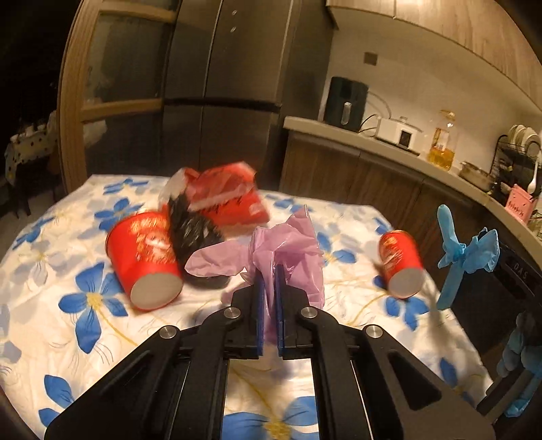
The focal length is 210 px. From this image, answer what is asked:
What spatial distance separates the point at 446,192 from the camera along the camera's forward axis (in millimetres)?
630

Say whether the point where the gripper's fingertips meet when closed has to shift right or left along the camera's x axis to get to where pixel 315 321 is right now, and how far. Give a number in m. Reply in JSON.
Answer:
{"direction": "right", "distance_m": 0.018}

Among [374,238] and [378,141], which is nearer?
[374,238]

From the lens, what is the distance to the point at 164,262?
0.157m

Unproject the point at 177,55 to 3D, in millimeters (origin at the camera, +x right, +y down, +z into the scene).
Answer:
(-486, -879, 766)

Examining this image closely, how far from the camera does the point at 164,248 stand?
16.8 cm

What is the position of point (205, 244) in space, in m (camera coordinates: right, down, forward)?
(-0.060, 0.021, 0.191)

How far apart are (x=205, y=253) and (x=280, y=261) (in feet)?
0.178

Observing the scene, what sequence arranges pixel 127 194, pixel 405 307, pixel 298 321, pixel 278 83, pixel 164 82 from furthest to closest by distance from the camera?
1. pixel 164 82
2. pixel 278 83
3. pixel 127 194
4. pixel 405 307
5. pixel 298 321

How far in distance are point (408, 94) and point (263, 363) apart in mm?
1478

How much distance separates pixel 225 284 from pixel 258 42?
0.863 meters

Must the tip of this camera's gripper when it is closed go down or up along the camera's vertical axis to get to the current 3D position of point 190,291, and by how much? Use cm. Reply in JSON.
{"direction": "down", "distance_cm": 3.6}

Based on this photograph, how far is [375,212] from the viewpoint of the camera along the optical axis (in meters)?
0.493

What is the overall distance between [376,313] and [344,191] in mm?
718

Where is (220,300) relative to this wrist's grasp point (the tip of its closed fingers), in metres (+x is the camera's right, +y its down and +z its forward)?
(-0.049, 0.043, 0.062)

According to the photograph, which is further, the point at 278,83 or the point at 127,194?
the point at 278,83

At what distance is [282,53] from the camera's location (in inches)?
23.34

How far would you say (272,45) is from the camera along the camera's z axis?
0.588m

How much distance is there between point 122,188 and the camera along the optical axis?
14.01 inches

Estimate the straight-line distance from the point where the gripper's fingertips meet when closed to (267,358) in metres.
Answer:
0.080

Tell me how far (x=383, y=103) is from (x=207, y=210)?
4.313ft

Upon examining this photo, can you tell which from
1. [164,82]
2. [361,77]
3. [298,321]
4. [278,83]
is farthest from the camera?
[361,77]

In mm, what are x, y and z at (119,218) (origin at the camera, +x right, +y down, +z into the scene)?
(-232, -4, 264)

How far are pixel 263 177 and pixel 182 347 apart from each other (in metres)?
0.830

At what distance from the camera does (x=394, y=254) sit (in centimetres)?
23.3

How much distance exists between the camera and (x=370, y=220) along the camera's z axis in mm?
448

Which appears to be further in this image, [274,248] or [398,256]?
[398,256]
